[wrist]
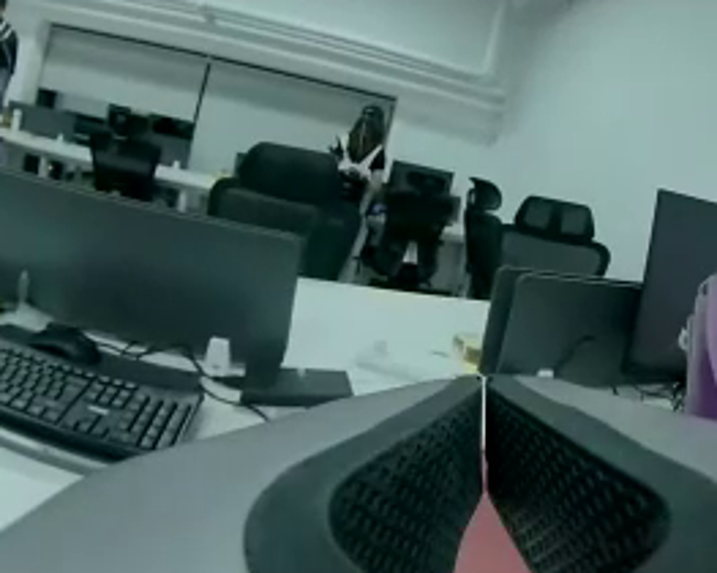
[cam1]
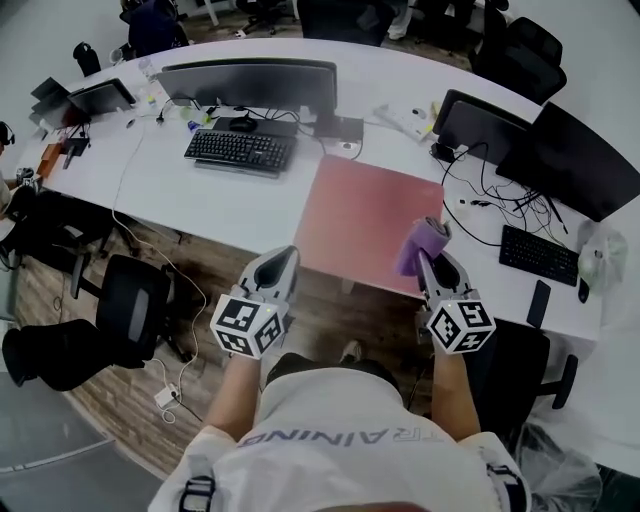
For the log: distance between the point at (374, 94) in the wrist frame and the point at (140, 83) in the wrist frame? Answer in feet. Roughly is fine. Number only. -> 7
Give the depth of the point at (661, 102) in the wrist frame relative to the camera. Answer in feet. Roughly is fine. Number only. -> 5
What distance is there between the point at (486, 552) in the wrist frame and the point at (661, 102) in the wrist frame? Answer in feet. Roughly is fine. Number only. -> 7
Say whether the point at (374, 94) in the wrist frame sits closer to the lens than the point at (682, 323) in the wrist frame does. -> no
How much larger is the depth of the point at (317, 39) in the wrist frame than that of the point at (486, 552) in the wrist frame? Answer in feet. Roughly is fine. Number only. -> 8
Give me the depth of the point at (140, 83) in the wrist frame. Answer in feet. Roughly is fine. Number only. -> 12
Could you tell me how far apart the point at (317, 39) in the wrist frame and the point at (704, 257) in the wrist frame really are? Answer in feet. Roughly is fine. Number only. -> 10
